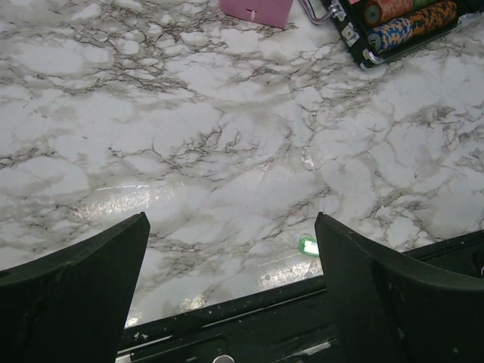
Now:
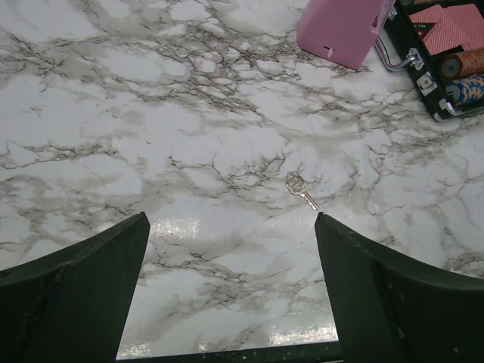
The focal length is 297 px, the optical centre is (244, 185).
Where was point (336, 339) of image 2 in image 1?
[287, 283]
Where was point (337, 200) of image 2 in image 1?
[275, 162]
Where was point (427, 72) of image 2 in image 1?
[349, 23]
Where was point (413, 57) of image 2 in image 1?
[335, 9]
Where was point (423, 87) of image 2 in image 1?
[347, 38]
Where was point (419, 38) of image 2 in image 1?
out of view
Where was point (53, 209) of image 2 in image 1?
[4, 218]
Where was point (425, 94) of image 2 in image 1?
[350, 45]
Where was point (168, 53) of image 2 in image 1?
[86, 39]
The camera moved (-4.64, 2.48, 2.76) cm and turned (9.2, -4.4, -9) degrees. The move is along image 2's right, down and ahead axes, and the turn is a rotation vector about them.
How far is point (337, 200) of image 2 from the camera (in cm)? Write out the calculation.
Same point in image 1: (275, 162)
Lens distortion: small
Corrected for the turn = (275, 162) rotated by (-9.2, 4.4, 9) degrees = (298, 217)
Disparity in x = 298 - 337 = -39 px
Pixels from centre = 298 - 244 = 54 px
Depth = (focal length × move right - pixels from centre × move ahead) / disparity = (297 × (-4.64) - 54 × 2.76) / (-39) = (-1378.08 - 149.04) / (-39) = -1527.12 / (-39) = 39.2 cm
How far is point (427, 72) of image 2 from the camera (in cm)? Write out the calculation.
Same point in image 1: (349, 23)
Lens distortion: small
Corrected for the turn = (349, 23) rotated by (-9.2, 4.4, 9) degrees = (387, 95)
Disparity in x = 387 - 427 = -40 px
Pixels from centre = 387 - 244 = 143 px
Depth = (focal length × move right - pixels from centre × move ahead) / disparity = (297 × (-4.64) - 143 × 2.76) / (-40) = (-1378.08 - 394.68) / (-40) = -1772.76 / (-40) = 44.3 cm
